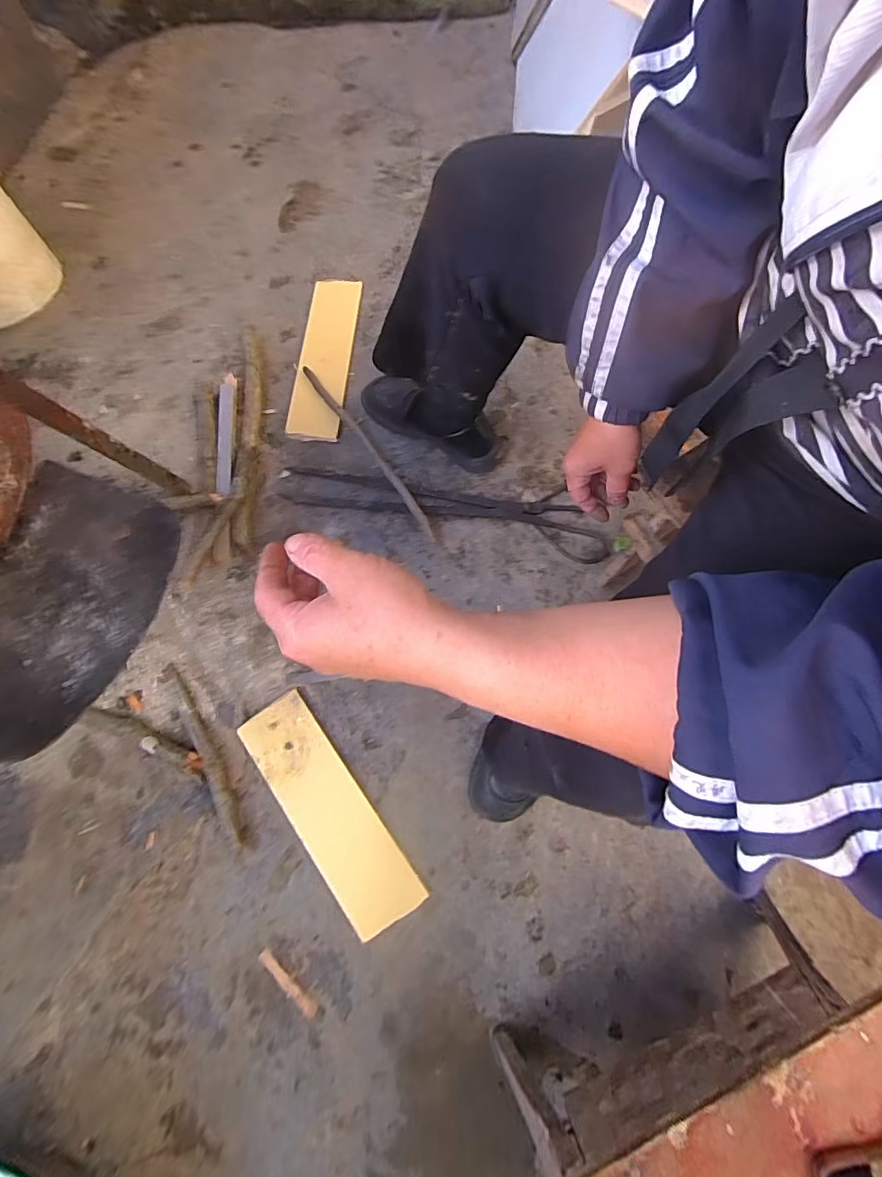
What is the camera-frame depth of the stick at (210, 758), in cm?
62.1
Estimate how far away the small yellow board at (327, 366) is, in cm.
84.6
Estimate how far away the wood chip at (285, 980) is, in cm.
55.4
